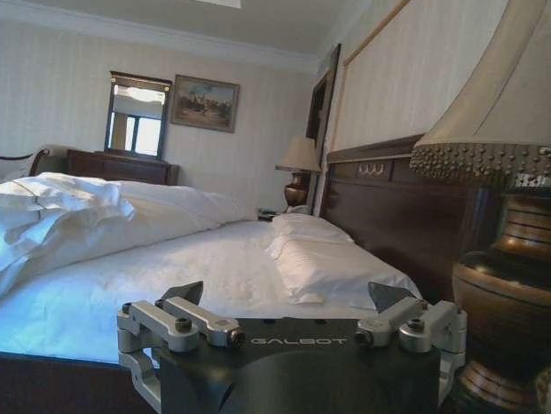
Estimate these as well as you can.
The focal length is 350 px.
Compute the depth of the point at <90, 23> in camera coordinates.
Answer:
Around 13.7 feet
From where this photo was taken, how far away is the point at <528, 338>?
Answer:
Around 1.7 feet
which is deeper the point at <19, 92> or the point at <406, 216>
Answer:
The point at <19, 92>
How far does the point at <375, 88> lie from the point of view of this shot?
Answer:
Around 7.1 feet
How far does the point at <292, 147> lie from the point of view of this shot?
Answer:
Around 10.6 feet
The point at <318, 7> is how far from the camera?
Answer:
Around 10.4 feet
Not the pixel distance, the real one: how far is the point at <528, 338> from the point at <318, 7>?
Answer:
Around 11.0 feet
